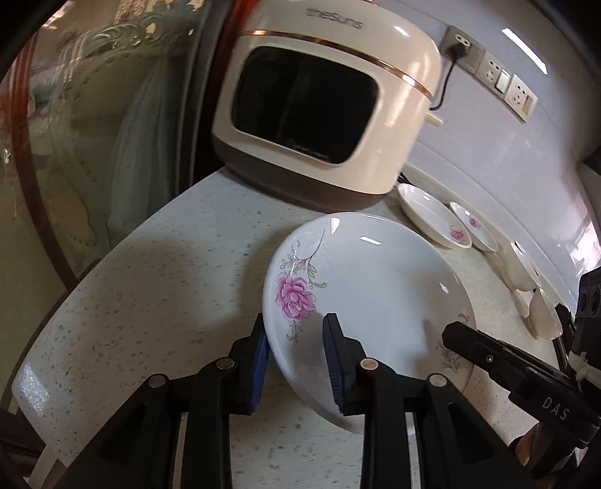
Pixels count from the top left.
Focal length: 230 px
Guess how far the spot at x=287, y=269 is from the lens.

Approximately 132 mm.

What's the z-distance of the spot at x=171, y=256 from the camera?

Approximately 144 mm.

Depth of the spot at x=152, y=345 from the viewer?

Approximately 100 mm.

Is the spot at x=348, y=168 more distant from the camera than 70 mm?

Yes.

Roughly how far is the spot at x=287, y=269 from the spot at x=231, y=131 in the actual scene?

Approximately 138 mm.

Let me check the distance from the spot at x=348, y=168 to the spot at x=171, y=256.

Approximately 151 mm.

